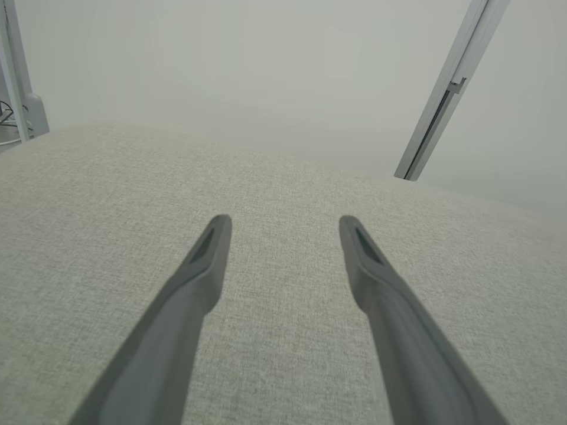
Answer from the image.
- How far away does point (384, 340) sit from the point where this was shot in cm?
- The camera is 6.7 cm from point (384, 340).
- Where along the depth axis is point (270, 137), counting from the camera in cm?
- Point (270, 137) sits about 74.8 cm away.
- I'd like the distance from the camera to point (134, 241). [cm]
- I'd say 23.4 cm.
